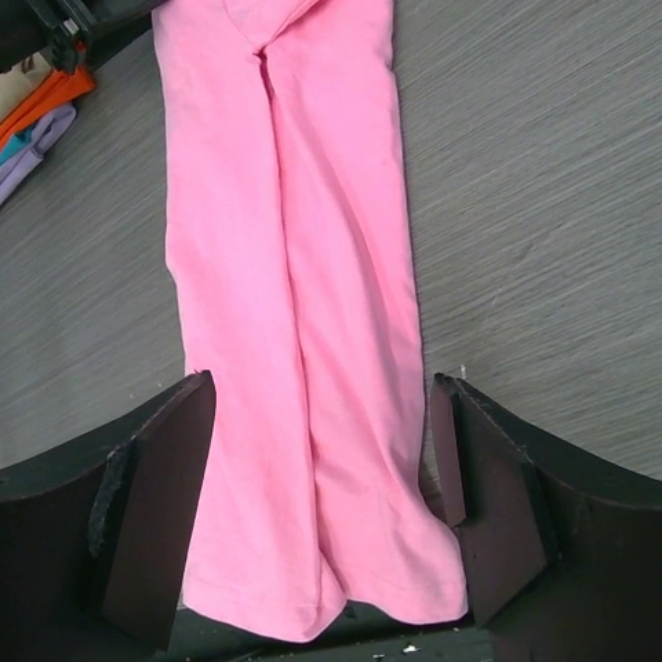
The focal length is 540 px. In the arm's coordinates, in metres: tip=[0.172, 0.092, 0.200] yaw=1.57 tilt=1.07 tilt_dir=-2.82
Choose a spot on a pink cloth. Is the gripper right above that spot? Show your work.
Pink cloth: at (290, 242)
Where the gripper would land: (492, 391)
Error right in the picture ≈ -0.130 m
Error up in the picture ≈ 0.101 m
Picture right, in the arm's axes = (cos(yaw), sin(yaw)) = (cos(1.57), sin(1.57)) = (0.001, 1.000)
Picture up, in the arm's axes = (-sin(yaw), cos(yaw)) = (-1.000, 0.001)
Move = error right × picture right + error up × picture up = -0.130 × (0.001, 1.000) + 0.101 × (-1.000, 0.001) = (-0.101, -0.130) m
New position = tip + move = (0.172, 0.092) + (-0.101, -0.130) = (0.071, -0.038) m
Distance to move = √((-0.101)² + (-0.130)²) = 0.165 m
Lined up (within 0.02 m)? 0.165 ≥ 0.02, so no
